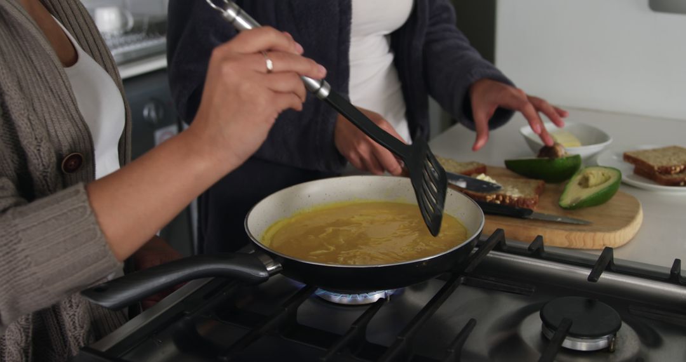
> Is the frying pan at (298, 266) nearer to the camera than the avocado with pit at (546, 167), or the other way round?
Of the avocado with pit at (546, 167) and the frying pan at (298, 266), the shallower in depth is the frying pan.
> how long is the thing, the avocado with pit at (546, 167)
The overall length of the avocado with pit at (546, 167) works out to 11 centimeters.
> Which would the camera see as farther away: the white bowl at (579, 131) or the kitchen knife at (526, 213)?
In this photo, of the white bowl at (579, 131) and the kitchen knife at (526, 213), the more distant one is the white bowl.
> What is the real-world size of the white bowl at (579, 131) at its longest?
Measured end to end, the white bowl at (579, 131) is approximately 14 centimeters.
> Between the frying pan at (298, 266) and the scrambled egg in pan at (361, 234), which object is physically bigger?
When sizing up the scrambled egg in pan at (361, 234) and the frying pan at (298, 266), the larger one is the frying pan.
